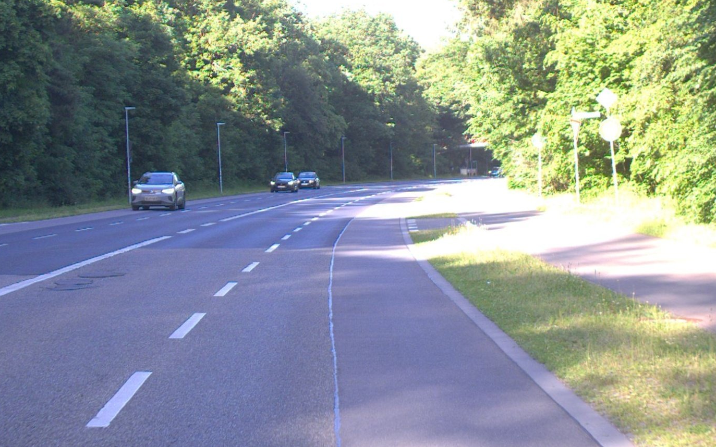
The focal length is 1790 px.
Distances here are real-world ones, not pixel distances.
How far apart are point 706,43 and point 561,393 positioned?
25855 millimetres

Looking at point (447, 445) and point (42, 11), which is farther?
point (42, 11)

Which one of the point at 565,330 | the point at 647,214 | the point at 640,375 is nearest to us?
the point at 640,375

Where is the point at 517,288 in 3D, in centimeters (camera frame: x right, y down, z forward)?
(215, 87, 2414)

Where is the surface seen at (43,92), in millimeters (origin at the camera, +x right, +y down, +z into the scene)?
(-12781, -5294, 72168)

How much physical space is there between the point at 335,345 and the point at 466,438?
5866 mm

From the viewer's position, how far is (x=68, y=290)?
24.7 metres

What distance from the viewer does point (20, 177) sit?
74256mm

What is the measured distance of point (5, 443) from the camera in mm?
10415

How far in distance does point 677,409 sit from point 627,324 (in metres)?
6.09

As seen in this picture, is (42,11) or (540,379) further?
(42,11)

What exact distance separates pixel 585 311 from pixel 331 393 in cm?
713

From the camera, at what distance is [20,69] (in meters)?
70.4

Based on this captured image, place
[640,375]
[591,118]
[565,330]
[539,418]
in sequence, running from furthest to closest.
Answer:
[591,118] > [565,330] > [640,375] > [539,418]

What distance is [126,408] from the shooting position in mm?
11908

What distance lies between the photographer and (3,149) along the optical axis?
7189cm

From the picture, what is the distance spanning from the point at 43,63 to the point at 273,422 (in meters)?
62.2

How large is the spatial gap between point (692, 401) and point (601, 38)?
50.1 meters

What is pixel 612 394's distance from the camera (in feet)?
42.1

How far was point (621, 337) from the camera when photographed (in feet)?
54.9

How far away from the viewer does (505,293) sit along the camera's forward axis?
2325cm

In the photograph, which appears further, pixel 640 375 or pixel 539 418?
pixel 640 375

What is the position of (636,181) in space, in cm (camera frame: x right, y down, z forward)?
(1002, -150, 6455)
